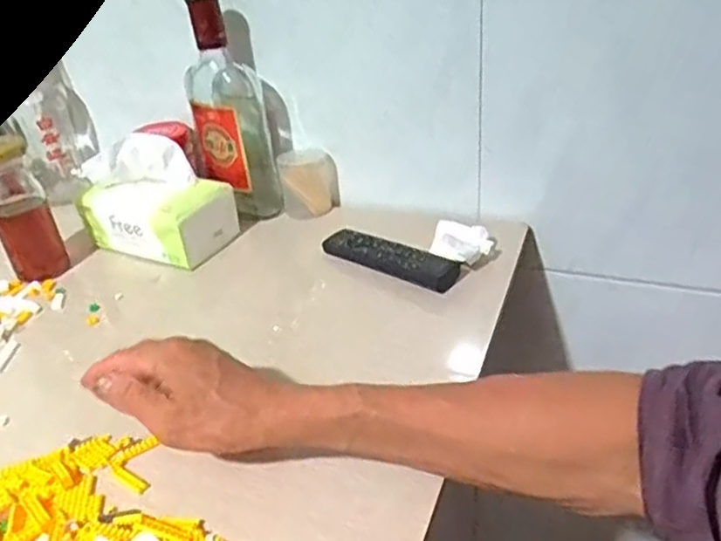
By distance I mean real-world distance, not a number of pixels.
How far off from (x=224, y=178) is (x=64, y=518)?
1.395 ft

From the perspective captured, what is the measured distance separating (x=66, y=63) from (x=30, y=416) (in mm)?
494

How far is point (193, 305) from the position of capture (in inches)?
26.95

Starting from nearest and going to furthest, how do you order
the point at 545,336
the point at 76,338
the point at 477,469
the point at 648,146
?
the point at 477,469 → the point at 76,338 → the point at 648,146 → the point at 545,336

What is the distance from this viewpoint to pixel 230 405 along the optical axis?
419 millimetres

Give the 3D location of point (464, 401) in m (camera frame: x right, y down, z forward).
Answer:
(0.062, 0.078, 0.394)

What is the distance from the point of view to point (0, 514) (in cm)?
44.0

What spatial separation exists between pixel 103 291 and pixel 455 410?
43.0cm

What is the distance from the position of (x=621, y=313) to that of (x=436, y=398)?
0.436 metres

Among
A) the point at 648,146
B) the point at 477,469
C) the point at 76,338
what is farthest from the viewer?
the point at 648,146

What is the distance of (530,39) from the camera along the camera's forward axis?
0.632 m

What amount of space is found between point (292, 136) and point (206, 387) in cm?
41.8

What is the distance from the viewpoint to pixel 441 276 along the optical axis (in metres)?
0.617

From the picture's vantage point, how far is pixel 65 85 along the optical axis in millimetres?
853

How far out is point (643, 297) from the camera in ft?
2.396

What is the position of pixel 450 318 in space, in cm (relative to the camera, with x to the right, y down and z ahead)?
(8.2, 4.3, 60.5)

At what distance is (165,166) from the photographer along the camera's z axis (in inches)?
28.34

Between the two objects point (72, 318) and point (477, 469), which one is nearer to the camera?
point (477, 469)

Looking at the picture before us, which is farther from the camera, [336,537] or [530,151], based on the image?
[530,151]

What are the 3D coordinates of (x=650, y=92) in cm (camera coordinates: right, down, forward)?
(26.8, -16.4, 61.6)

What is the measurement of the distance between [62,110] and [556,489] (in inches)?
30.47

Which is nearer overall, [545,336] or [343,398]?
[343,398]

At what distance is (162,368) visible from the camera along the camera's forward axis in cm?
43.8
